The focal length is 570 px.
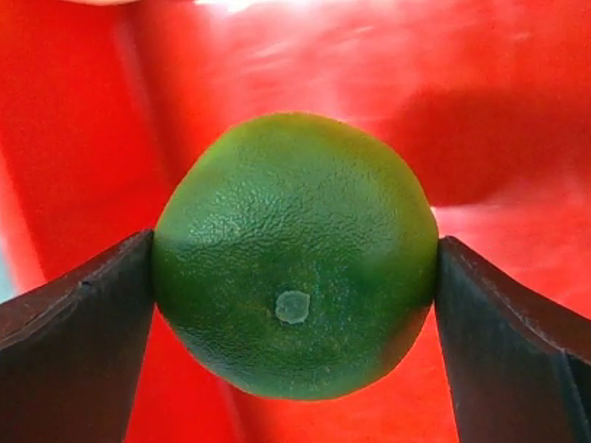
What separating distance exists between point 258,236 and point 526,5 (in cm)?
12.3

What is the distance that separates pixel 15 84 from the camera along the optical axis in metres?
0.20

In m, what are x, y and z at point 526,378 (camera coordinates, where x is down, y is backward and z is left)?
(0.023, -0.083, -0.033)

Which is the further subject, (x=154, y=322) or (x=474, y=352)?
(x=154, y=322)

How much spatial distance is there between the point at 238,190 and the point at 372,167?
0.03 meters

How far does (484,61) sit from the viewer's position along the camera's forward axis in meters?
0.19

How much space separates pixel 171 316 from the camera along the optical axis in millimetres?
134

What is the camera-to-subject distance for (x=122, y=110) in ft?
0.79

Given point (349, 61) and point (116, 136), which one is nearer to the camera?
point (349, 61)

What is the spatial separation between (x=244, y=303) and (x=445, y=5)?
127mm

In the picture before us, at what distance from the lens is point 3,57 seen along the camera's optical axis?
199 millimetres

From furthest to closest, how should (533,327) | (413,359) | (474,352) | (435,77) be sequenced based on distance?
(413,359), (435,77), (474,352), (533,327)

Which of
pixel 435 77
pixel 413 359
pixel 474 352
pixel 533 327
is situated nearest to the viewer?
pixel 533 327

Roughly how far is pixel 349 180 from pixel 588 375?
0.225ft

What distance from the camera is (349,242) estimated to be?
0.12 metres

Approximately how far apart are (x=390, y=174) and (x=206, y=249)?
0.146 feet

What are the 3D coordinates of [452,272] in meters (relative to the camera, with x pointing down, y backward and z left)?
(0.011, -0.125, -0.034)

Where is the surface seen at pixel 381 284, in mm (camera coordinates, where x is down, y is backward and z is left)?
(13, -123, -19)

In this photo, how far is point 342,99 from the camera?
215 millimetres

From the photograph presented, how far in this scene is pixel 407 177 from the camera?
0.437 feet

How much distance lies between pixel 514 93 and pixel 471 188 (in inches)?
1.50

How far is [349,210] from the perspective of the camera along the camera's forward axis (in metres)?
0.12

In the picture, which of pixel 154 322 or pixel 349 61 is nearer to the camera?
pixel 349 61
